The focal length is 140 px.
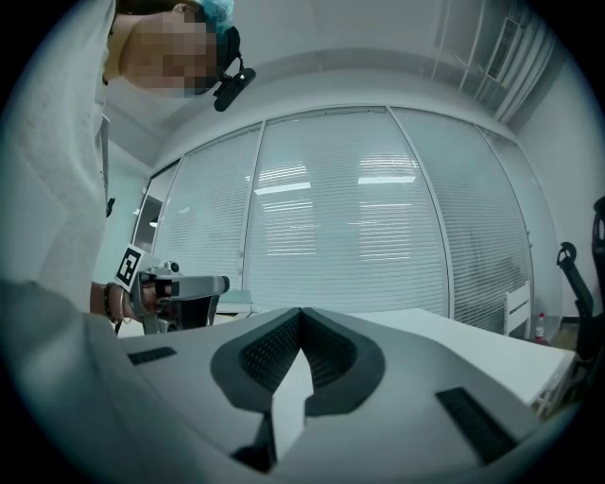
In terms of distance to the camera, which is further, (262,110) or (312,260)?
(262,110)

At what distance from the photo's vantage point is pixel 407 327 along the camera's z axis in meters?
0.366

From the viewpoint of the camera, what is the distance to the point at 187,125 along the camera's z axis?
66.28 inches

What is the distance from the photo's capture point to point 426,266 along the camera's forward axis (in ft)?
1.910

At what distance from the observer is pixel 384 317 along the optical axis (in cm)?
50.6

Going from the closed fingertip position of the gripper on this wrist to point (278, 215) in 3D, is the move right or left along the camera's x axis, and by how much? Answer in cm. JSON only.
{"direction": "left", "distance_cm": 13.4}

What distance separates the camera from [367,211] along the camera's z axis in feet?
2.375

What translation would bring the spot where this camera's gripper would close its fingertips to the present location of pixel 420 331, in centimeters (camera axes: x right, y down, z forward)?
(36.9, 24.6, 21.2)

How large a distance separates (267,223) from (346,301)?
23.24 inches

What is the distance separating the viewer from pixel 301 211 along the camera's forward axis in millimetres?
801

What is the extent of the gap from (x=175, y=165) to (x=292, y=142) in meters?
1.662

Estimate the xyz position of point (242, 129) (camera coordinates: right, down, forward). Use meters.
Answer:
(-0.594, -1.038, 1.173)

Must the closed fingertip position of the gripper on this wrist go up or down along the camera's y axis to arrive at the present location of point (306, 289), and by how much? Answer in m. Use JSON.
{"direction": "down", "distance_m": 0.220}

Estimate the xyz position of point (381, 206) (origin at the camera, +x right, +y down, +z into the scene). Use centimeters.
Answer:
(42.5, -15.0, 71.5)

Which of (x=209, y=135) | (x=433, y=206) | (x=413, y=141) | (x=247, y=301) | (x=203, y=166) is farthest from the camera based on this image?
(x=209, y=135)

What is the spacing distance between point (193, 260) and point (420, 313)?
1351 millimetres

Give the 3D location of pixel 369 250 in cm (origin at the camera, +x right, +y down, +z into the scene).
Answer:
(32.8, 7.8, 67.1)

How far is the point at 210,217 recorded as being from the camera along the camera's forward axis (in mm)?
939

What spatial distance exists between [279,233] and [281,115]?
43.94 inches

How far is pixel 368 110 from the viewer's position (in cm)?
95.9

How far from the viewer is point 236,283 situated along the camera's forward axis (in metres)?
0.757

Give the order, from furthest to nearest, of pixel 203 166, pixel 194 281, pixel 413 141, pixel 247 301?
pixel 203 166
pixel 413 141
pixel 247 301
pixel 194 281

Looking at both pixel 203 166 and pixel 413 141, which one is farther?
pixel 203 166

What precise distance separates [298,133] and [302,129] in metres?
0.066

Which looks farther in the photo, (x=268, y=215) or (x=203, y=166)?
(x=203, y=166)

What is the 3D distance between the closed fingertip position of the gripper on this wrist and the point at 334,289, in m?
0.609

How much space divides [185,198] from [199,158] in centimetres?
48.9
